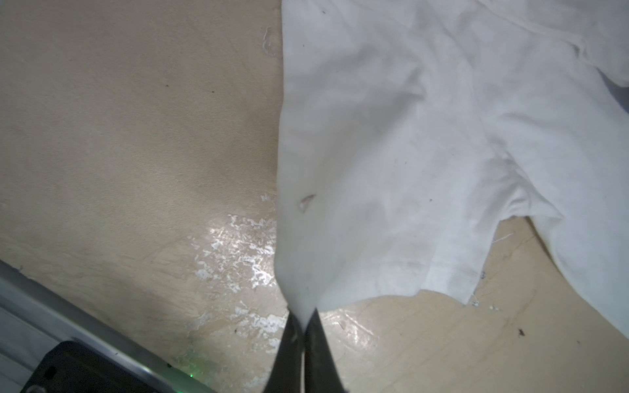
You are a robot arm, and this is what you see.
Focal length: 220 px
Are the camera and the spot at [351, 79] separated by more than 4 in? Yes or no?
Yes.
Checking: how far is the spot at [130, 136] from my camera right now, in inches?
5.9 in.
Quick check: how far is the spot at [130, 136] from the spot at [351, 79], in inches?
6.2 in.
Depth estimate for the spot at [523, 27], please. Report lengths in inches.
6.3 in.
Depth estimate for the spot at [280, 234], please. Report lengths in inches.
6.4 in.
